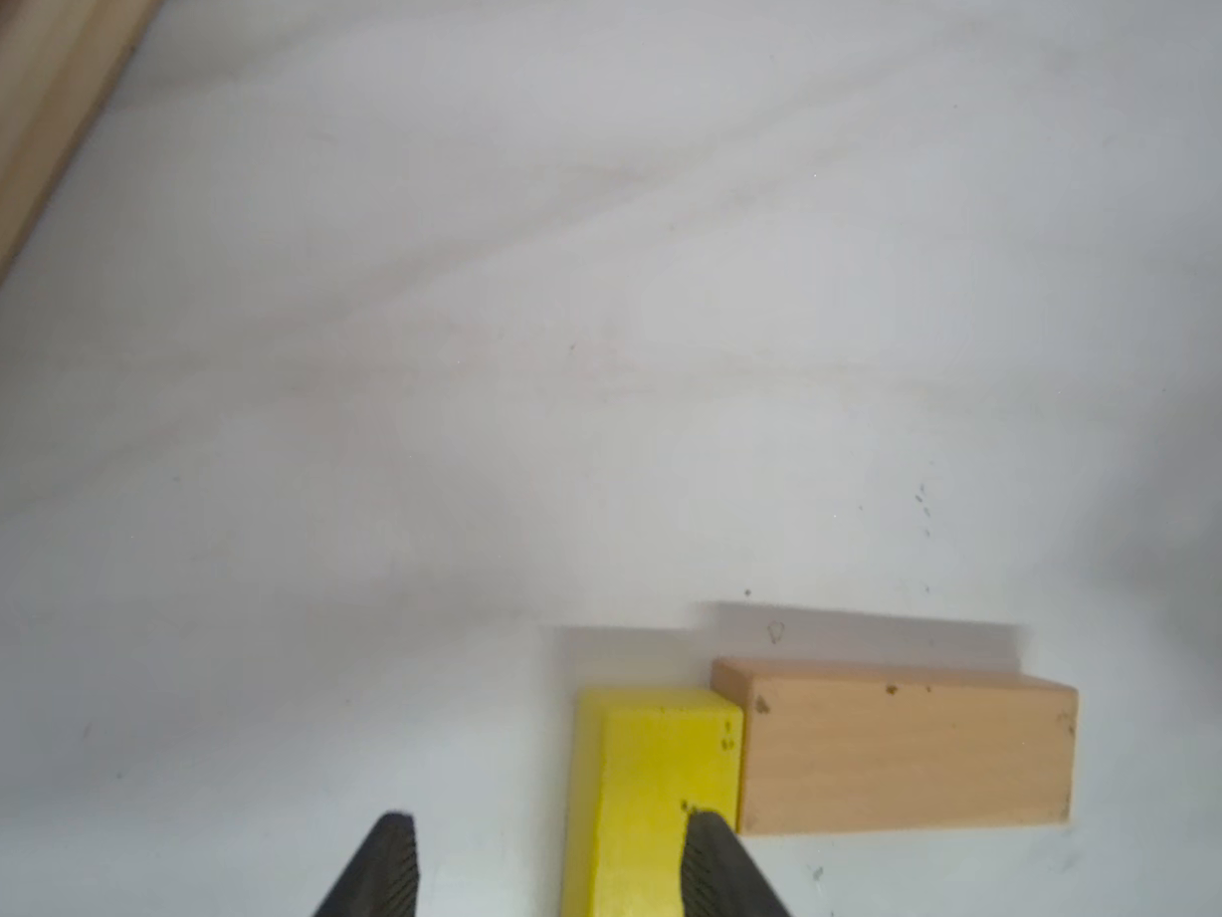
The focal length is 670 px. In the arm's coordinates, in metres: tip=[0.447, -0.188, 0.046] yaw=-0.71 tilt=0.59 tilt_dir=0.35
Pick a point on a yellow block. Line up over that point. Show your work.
Yellow block: at (640, 886)
Going straight down, the gripper lands at: (498, 767)
Offset right in the picture ≈ 0.022 m
Offset up in the picture ≈ -0.017 m
Picture right, in the arm's axes = (cos(yaw), sin(yaw)) = (cos(-0.71), sin(-0.71)) = (0.758, -0.652)
Picture up, in the arm's axes = (-sin(yaw), cos(yaw)) = (0.652, 0.758)
Move = offset right × picture right + offset up × picture up = 0.022 × (0.758, -0.652) + (-0.017) × (0.652, 0.758) = (0.006, -0.027) m
Target = tip + move = (0.447, -0.188) + (0.006, -0.027) = (0.453, -0.215) m
Length of the move = √(0.006² + (-0.027)²) = 0.028 m
Lined up already (within 0.02 m)? 0.028 ≥ 0.02, so no
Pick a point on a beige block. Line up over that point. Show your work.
Beige block: at (902, 753)
Going straight down, the gripper lands at: (498, 767)
Offset right in the picture ≈ 0.081 m
Offset up in the picture ≈ -0.001 m
Picture right, in the arm's axes = (cos(yaw), sin(yaw)) = (cos(-0.71), sin(-0.71)) = (0.758, -0.652)
Picture up, in the arm's axes = (-sin(yaw), cos(yaw)) = (0.652, 0.758)
Move = offset right × picture right + offset up × picture up = 0.081 × (0.758, -0.652) + (-0.001) × (0.652, 0.758) = (0.061, -0.054) m
Target = tip + move = (0.447, -0.188) + (0.061, -0.054) = (0.508, -0.242) m
Length of the move = √(0.061² + (-0.054)²) = 0.081 m
Lined up already (within 0.02 m)? 0.081 ≥ 0.02, so no
